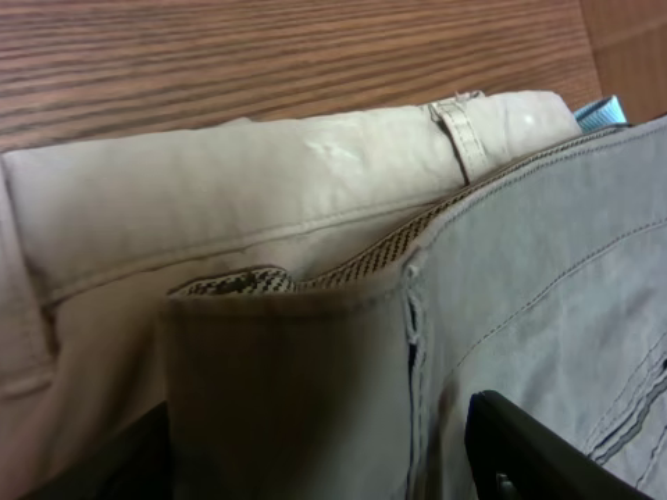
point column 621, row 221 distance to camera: 15.3 centimetres
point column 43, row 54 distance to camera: 12.5 centimetres
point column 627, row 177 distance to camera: 15.1 centimetres
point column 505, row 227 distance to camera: 13.0 centimetres
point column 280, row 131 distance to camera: 14.0 centimetres
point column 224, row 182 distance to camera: 12.5 centimetres
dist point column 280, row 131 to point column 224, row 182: 2.7 centimetres
